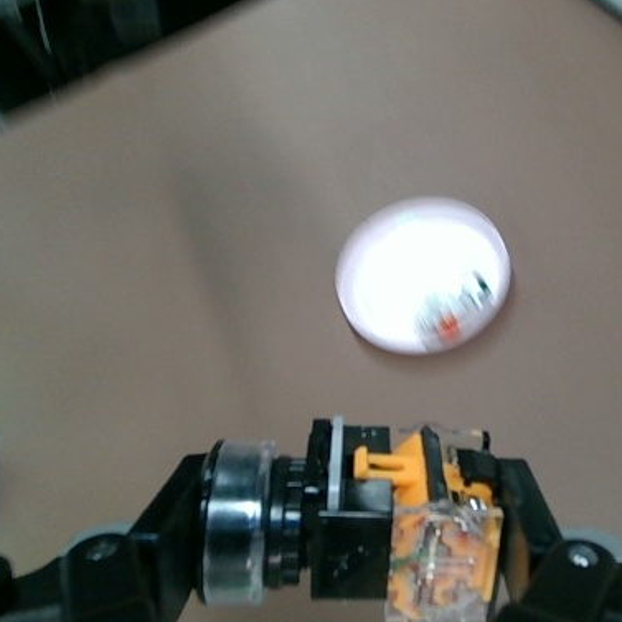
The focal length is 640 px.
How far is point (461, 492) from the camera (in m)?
0.138
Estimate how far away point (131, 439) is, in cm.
66.8
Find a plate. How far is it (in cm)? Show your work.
Position in the image: (423, 269)
Edges: (340, 303), (506, 248)
Apparent size = sqrt((506 - 340)^2 + (303 - 248)^2) = 175 px
Physical size ≈ 18.7 cm
Distance = focal length * physical size / apparent size = 640 * 18.7 / 175 = 68.4 cm
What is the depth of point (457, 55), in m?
0.919
